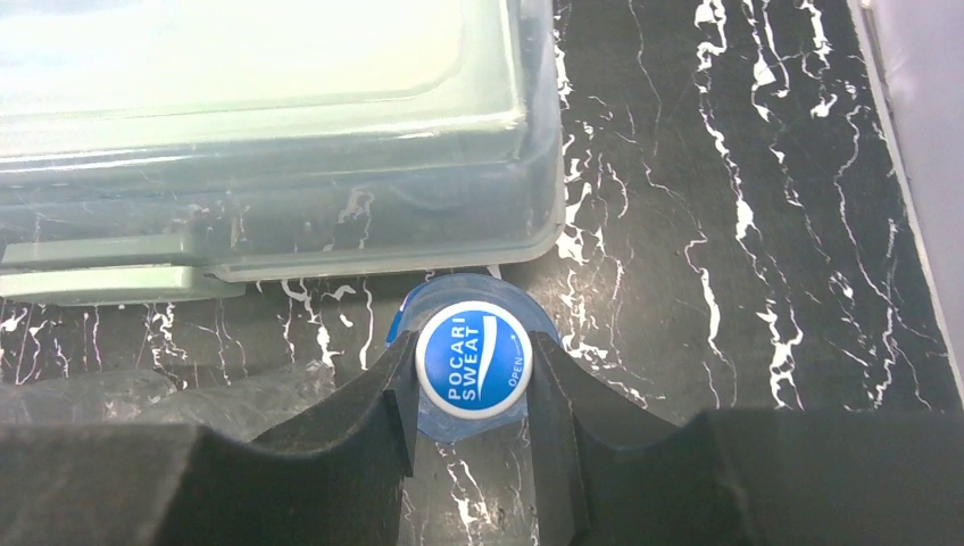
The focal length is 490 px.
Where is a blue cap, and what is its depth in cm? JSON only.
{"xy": [473, 349], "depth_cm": 12.6}
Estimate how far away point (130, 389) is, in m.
0.34
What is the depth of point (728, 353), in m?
0.33
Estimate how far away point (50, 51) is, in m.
0.15
